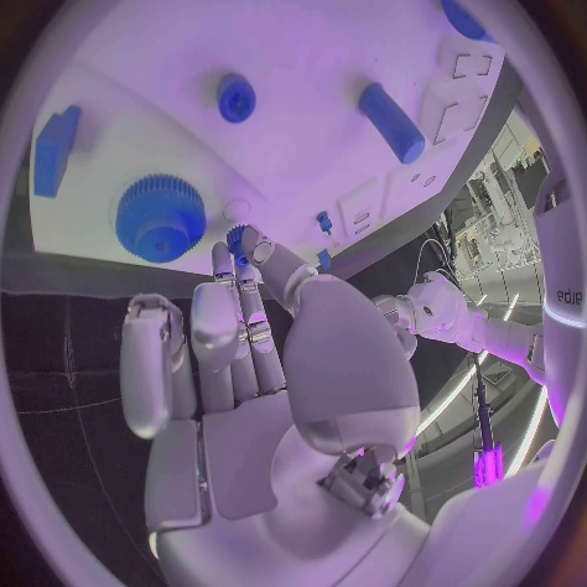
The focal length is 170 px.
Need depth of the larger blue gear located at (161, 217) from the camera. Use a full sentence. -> From where the picture was taken, the larger blue gear located at (161, 217) is about 0.075 m away.
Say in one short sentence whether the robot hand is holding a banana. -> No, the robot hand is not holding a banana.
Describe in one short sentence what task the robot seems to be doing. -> The robot hand seems to be picking up or placing a small blue gear on a white surface.
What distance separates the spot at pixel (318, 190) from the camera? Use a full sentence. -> The z-distance from the camera to the spot at pixel (318, 190) is 0.148 m.
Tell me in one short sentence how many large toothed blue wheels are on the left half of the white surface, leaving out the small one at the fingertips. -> There is one large toothed blue wheel there.
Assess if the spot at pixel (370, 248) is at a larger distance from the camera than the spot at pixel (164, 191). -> Yes.
